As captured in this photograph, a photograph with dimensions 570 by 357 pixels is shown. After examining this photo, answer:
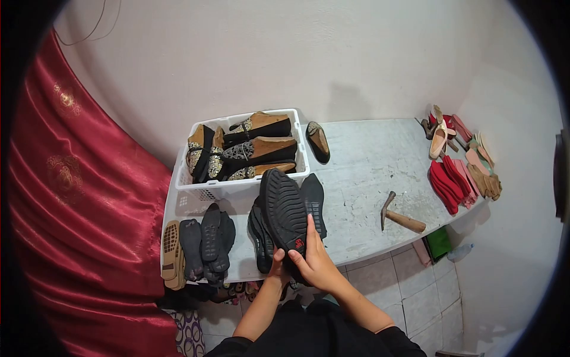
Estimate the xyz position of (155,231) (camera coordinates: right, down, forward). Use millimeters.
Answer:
(-623, 253, 652)

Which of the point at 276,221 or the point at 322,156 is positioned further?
the point at 322,156

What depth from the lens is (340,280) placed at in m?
0.283

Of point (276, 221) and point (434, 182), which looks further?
point (434, 182)

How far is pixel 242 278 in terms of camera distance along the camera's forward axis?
1.709ft

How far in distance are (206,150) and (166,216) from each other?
1.174ft

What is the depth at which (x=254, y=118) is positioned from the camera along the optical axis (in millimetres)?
614

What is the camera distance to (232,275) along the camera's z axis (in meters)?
0.525

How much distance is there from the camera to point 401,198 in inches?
26.32

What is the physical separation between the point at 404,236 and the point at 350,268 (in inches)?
29.17

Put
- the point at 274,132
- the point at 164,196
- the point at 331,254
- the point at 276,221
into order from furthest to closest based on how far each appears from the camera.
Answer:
the point at 164,196, the point at 274,132, the point at 331,254, the point at 276,221

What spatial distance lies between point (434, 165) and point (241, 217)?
91.4cm

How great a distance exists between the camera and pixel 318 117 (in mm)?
887

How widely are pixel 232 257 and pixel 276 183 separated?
1.306 ft

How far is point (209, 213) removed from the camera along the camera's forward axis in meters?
0.609

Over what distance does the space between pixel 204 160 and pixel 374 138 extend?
794 millimetres

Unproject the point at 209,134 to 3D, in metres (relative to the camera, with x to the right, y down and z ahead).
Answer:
(-0.303, -0.157, 0.635)

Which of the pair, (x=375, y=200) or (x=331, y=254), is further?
(x=375, y=200)

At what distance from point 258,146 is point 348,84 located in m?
0.517

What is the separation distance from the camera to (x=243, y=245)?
1.948ft

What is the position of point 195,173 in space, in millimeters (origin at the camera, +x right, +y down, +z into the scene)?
(-336, -12, 595)

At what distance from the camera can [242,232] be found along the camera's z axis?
614mm

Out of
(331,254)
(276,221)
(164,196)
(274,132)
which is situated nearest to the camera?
(276,221)
